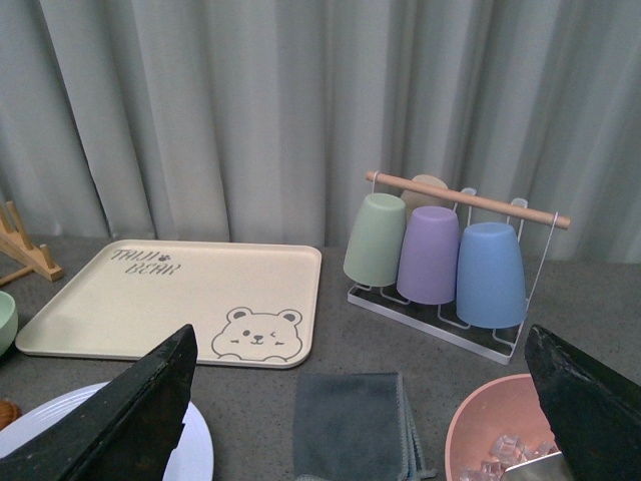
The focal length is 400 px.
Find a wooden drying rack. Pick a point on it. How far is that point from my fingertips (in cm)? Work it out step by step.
Where the fingertips would meet: pixel (352, 335), depth: about 10.0 cm
Wooden drying rack: pixel (502, 207), depth: about 46.9 cm
Forward = object depth - fingertip depth = 46.9 - 10.0 = 36.9 cm
Right of the fingertips: about 20.6 cm
Down from the fingertips: about -6.7 cm
Total distance = sqrt(forward^2 + right^2 + down^2) = sqrt(36.9^2 + 20.6^2 + (-6.7)^2) = 42.8 cm
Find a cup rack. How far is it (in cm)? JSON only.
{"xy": [437, 321], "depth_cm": 54.0}
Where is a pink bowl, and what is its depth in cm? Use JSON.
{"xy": [504, 406], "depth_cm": 35.1}
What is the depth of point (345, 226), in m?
0.722
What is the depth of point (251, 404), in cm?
43.3
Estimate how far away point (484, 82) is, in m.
0.619
